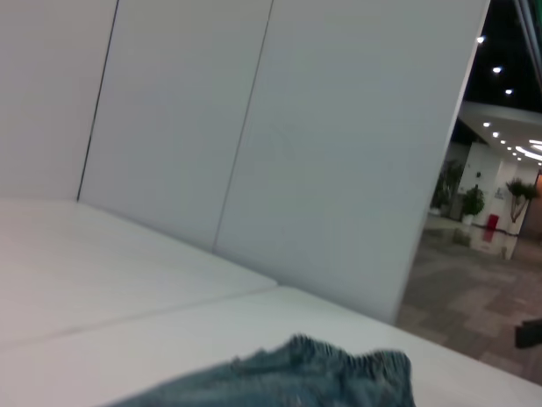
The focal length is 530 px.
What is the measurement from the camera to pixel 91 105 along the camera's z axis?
124.7cm

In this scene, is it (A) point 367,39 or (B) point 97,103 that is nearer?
(A) point 367,39

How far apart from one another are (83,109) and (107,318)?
0.745m

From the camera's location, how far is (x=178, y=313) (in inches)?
27.27

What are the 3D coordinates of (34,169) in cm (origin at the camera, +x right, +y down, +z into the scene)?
(-51.6, -7.4, 117.0)

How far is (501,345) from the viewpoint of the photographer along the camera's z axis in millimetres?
3578

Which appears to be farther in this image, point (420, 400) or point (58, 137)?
point (58, 137)

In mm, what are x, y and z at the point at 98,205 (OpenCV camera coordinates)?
(-410, 5, 1271)

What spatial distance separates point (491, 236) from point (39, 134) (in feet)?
20.757

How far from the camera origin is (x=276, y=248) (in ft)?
3.413

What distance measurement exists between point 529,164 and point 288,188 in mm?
5667

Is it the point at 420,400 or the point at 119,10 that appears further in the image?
the point at 119,10

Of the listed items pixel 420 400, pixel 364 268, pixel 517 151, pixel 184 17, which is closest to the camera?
pixel 420 400

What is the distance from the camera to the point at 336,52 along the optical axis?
3.230 feet

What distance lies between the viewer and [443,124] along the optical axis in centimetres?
89.3

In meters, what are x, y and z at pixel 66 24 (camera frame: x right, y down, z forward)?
(-0.436, -0.382, 1.143)

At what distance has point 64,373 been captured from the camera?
47.9 centimetres

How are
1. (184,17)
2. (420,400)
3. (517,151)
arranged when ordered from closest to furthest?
1. (420,400)
2. (184,17)
3. (517,151)

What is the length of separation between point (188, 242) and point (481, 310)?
3866 millimetres

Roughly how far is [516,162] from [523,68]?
102.6cm

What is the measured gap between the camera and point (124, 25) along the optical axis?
123.4 cm

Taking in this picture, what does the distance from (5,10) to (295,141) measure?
61.7 cm

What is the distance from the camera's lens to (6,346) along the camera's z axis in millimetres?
500
